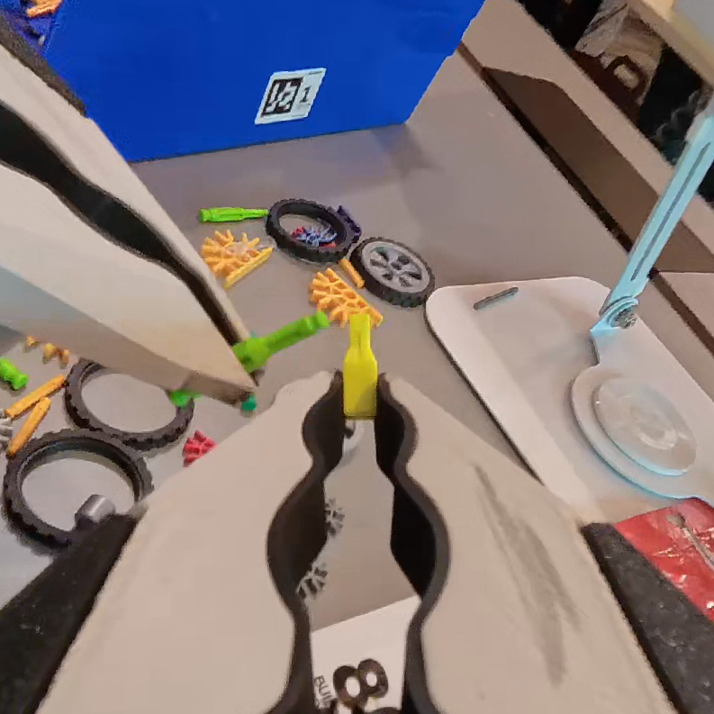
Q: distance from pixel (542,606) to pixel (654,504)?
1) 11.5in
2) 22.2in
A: 1
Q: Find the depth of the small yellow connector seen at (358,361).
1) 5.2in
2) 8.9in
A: 1
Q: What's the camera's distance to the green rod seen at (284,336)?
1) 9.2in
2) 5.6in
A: 2
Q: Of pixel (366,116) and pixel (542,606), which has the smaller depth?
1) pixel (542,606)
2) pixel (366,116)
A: 1
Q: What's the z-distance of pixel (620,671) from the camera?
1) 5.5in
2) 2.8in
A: 2
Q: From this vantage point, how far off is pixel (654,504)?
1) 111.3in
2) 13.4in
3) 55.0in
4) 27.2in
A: 2
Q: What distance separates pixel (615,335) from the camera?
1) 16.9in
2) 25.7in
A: 1
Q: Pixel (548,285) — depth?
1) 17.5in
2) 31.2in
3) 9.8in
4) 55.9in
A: 1
